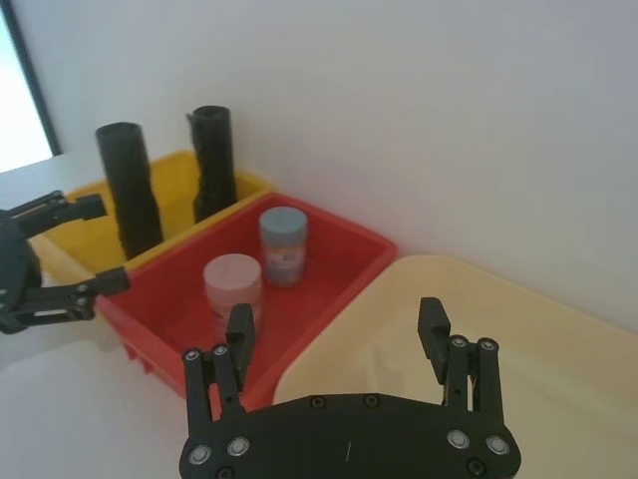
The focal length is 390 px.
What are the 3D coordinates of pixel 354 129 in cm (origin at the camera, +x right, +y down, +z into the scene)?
(3.5, -11.3, 40.4)

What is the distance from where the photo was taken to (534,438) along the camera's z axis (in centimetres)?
31.4

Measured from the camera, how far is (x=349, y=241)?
0.437 meters

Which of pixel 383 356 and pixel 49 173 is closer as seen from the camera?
pixel 383 356

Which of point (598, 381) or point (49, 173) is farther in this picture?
point (49, 173)

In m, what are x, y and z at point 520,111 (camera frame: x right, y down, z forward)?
(0.157, -0.100, 0.305)

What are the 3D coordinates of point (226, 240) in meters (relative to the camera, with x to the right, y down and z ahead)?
(-0.104, 0.002, 0.437)

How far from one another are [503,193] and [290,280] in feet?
0.765

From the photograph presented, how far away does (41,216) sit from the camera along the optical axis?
0.274m

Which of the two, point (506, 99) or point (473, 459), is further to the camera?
point (506, 99)

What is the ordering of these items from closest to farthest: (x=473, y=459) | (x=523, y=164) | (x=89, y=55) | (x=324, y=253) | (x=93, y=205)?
(x=473, y=459) < (x=93, y=205) < (x=523, y=164) < (x=324, y=253) < (x=89, y=55)

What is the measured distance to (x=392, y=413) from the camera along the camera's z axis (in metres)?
0.108

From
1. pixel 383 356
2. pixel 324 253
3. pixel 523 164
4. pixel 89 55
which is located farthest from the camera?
pixel 89 55

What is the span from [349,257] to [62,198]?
28.0cm

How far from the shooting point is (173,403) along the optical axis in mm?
329

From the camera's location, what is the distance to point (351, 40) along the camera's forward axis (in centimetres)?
36.5

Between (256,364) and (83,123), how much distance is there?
0.648 metres

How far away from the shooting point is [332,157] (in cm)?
43.7

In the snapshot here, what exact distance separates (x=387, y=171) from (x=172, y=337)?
27.1 cm

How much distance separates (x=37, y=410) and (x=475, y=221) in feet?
1.359

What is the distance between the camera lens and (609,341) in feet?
1.046

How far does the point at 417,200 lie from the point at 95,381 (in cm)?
34.4

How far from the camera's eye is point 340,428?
0.343 ft
